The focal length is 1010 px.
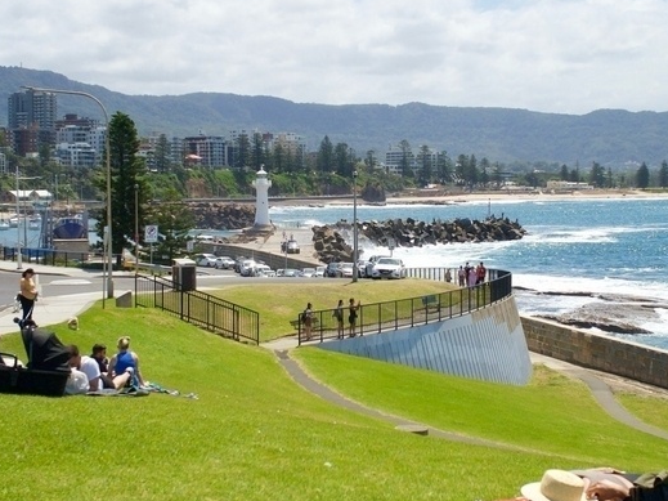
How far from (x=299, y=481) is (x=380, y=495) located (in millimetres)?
872

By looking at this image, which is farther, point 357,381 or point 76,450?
point 357,381

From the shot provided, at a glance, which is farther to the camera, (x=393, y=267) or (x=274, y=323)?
(x=393, y=267)

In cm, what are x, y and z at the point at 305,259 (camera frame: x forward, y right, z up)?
(7608, -209, -69)

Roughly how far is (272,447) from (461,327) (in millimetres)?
20721

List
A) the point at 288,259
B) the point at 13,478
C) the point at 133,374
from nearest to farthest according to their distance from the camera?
the point at 13,478 < the point at 133,374 < the point at 288,259

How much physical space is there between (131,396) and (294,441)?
353cm

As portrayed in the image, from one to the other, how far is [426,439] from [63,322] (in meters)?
11.9

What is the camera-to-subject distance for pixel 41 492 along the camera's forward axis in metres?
9.35

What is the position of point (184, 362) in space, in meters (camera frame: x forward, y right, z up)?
(22.39, -3.27, -2.46)

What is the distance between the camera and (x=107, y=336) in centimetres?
2307

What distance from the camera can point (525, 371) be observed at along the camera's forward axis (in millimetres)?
35587

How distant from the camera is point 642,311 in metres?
62.4

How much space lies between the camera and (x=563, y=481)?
31.4 feet

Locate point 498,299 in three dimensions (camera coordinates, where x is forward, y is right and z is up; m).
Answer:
(35.74, 5.86, -1.74)

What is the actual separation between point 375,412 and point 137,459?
400 inches

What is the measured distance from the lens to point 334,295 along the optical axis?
3928 centimetres

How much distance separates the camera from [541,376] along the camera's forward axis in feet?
116

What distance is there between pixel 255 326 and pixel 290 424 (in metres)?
16.8

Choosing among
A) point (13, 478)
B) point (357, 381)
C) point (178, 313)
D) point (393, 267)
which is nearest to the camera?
point (13, 478)

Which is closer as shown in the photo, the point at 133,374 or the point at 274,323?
the point at 133,374

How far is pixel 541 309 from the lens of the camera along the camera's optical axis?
208 ft

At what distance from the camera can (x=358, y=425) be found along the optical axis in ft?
56.4
